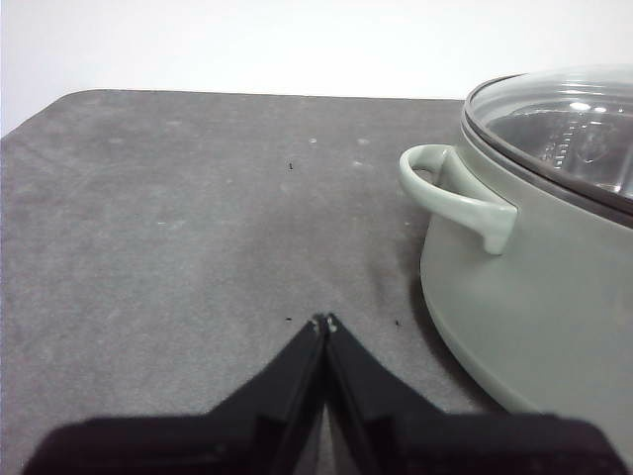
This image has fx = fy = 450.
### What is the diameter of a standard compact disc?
About 12 centimetres

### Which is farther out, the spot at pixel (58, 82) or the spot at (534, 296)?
the spot at pixel (58, 82)

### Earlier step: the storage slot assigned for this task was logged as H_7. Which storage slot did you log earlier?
The storage slot I logged was H_7.

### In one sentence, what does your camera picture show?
It shows a pale grey-green pot with a clear lid at the right of a grey surface, with my dark gripper fingers in the foreground.

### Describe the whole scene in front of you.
A mostly bare, dark grey surface with a few small dark specks stretches out in front of a white background. On the right, partly out of view, is a pale grey-green pot with a side handle and a clear lid. My dark gripper fingers reach in from the bottom edge and meet at their tips.

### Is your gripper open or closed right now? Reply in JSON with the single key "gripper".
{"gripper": "closed"}

